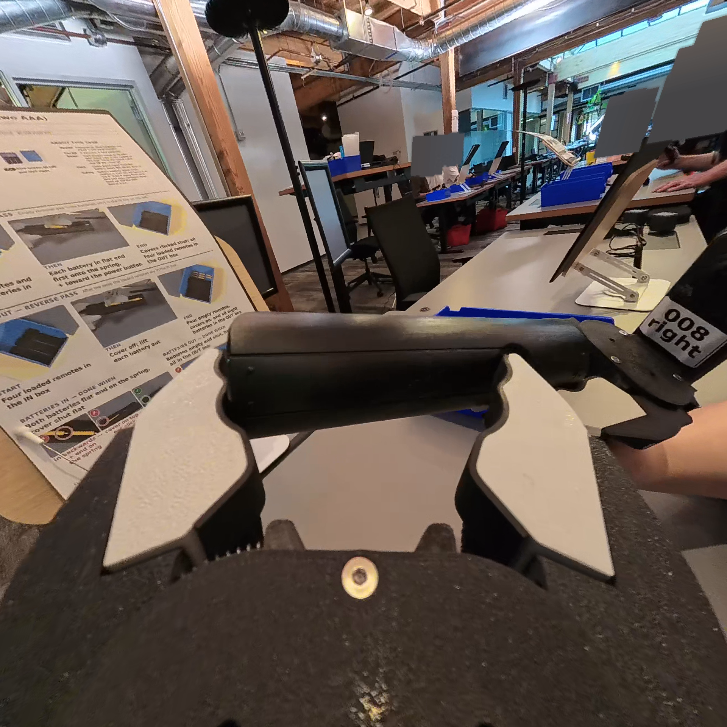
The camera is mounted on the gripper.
Measured point to point, the black remote at (373, 369) and the desk at (366, 464) are 37.0 centimetres apart.
Comparing point (42, 445) with point (613, 676), the object at greater depth is point (42, 445).
The desk at (366, 464) lies at roughly 45.1 centimetres from the camera.
Along the camera's viewing axis, the black remote at (373, 369) is 11.2 centimetres out.
